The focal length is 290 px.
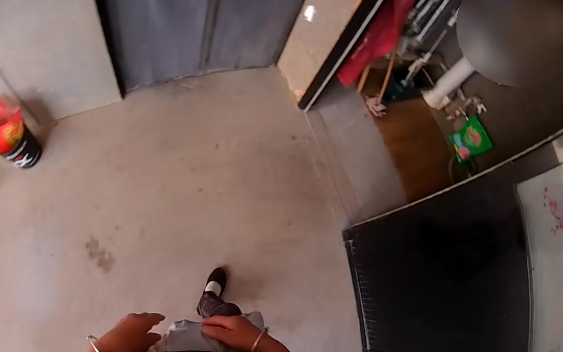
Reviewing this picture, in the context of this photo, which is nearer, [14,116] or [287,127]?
[14,116]

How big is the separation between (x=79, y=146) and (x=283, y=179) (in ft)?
3.631

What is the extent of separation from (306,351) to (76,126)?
172.7 centimetres

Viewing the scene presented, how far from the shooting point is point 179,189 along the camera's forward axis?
4.324 ft

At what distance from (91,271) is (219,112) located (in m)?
1.075

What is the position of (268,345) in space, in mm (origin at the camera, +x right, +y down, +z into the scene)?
(-10, 270, 404)

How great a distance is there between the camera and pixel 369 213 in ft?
5.317

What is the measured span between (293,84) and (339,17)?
0.623 m

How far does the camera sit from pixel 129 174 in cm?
126.5

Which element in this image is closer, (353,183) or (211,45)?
(211,45)

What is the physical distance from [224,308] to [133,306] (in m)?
0.599

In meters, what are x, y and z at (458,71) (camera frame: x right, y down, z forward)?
(1.534, -0.865, 1.982)

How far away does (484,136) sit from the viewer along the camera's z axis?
1971mm

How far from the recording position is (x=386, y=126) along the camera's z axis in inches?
81.24

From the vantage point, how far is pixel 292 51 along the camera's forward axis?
5.237 ft

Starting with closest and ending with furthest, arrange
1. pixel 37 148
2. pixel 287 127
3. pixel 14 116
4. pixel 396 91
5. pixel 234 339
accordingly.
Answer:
pixel 234 339
pixel 14 116
pixel 37 148
pixel 287 127
pixel 396 91

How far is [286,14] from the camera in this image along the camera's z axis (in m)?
1.353

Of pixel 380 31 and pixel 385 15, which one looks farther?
pixel 380 31

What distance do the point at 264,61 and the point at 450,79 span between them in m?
1.600

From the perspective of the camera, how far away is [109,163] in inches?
49.21

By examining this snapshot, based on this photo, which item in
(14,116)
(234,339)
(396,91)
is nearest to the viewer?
(234,339)

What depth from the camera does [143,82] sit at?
1410 mm

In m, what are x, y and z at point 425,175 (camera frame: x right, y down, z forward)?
(1.096, -0.014, 1.973)
